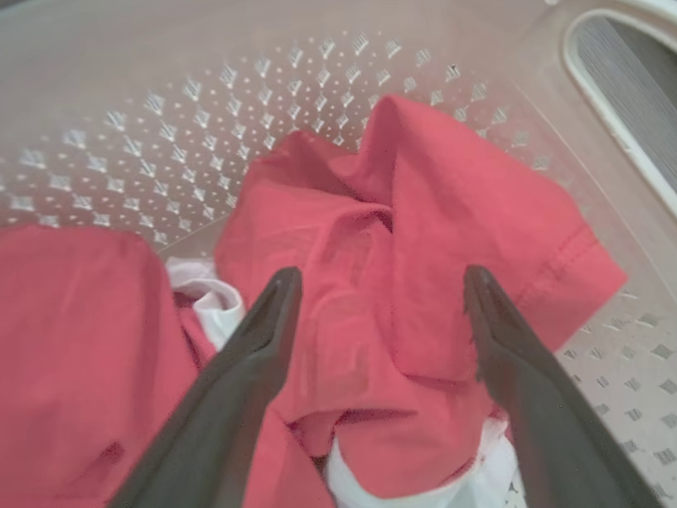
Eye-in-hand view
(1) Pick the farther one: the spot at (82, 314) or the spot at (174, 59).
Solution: The spot at (82, 314).
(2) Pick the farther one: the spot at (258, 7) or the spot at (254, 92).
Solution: The spot at (254, 92).
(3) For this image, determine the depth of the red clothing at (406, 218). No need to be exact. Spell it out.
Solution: Fourteen centimetres.
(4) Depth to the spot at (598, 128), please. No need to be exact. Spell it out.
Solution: Twelve centimetres.
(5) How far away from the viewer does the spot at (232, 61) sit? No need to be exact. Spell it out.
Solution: Thirteen centimetres.
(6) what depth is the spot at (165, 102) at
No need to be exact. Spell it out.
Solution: Thirteen centimetres.
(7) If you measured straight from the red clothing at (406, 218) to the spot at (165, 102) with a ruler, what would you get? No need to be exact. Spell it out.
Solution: Nine centimetres.
